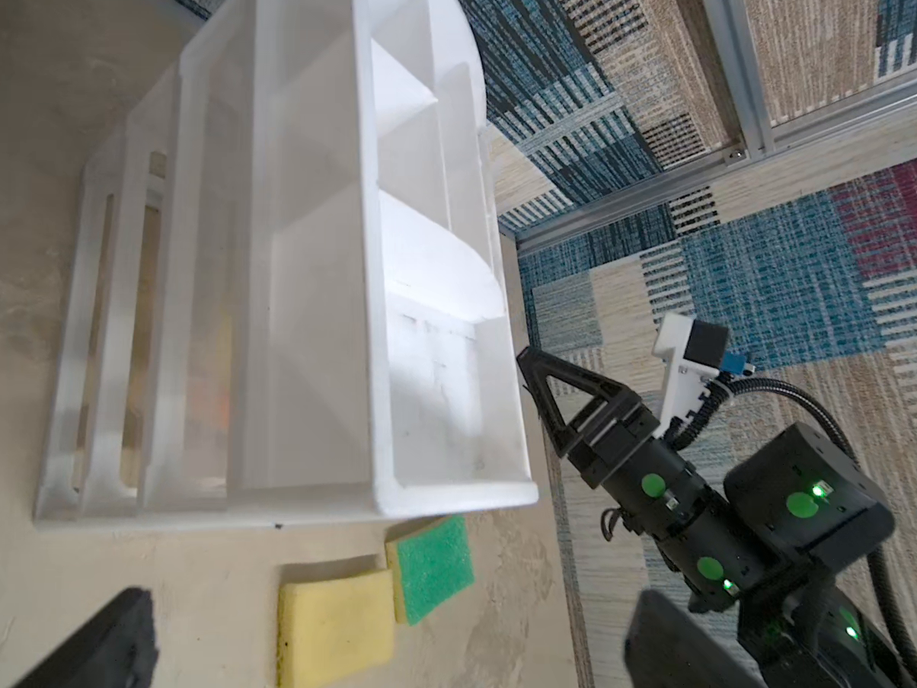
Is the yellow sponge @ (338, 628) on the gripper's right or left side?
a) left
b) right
a
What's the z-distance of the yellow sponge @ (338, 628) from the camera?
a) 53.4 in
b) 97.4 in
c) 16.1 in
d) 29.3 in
c
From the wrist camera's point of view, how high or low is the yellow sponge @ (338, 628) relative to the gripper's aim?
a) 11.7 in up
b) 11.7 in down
b
